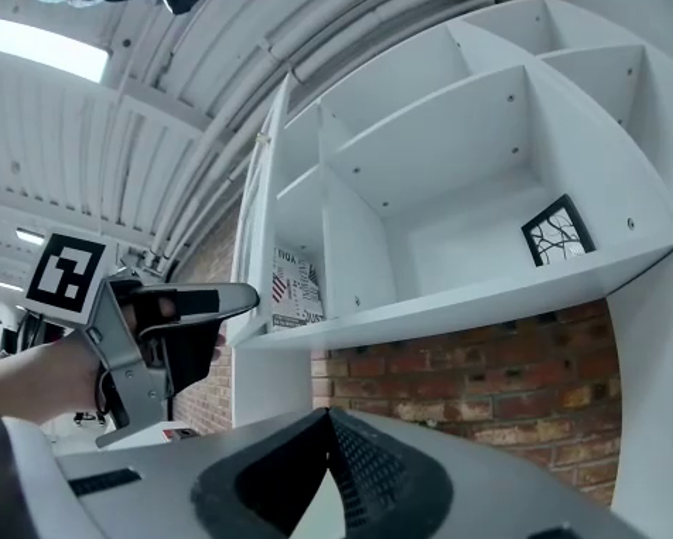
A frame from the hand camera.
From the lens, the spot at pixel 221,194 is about 1538 mm away.
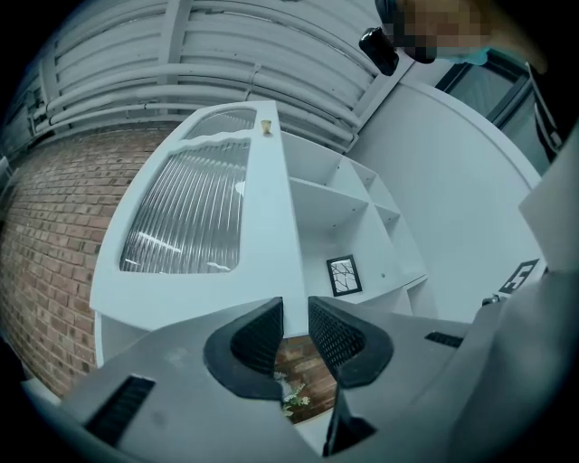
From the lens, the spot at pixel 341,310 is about 79 mm away.
